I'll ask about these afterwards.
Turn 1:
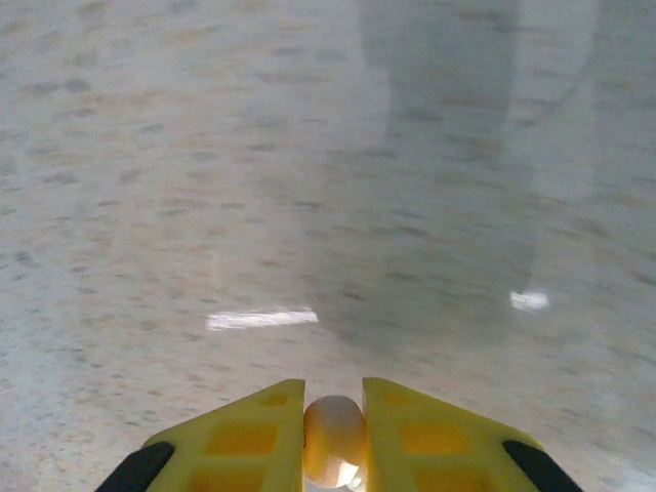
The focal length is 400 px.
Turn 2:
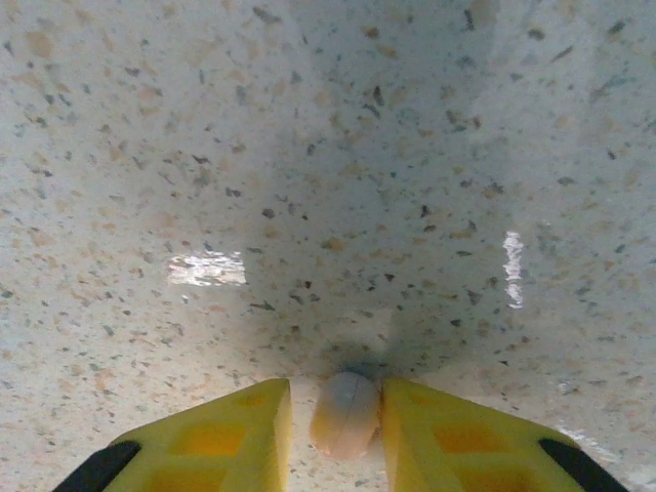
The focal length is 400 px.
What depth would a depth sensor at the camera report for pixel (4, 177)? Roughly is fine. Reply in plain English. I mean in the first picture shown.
The distance from the camera to pixel (4, 177) comes out to 11 cm.
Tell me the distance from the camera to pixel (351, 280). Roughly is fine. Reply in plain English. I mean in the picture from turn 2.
The estimated depth of pixel (351, 280) from the camera is 8 cm.
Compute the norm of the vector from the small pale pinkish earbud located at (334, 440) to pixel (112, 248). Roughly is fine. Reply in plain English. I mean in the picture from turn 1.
The 3D distance between the small pale pinkish earbud located at (334, 440) and pixel (112, 248) comes to 8 cm.
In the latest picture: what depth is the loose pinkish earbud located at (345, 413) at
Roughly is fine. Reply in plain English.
Relative to the camera, the loose pinkish earbud located at (345, 413) sits at a depth of 9 cm.
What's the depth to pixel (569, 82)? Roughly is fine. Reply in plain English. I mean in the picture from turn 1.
Pixel (569, 82) lies at roughly 7 cm from the camera.
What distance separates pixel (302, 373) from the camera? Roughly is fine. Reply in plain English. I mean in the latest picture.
Pixel (302, 373) has a depth from the camera of 10 cm.
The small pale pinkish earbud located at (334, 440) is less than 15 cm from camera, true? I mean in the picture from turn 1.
yep
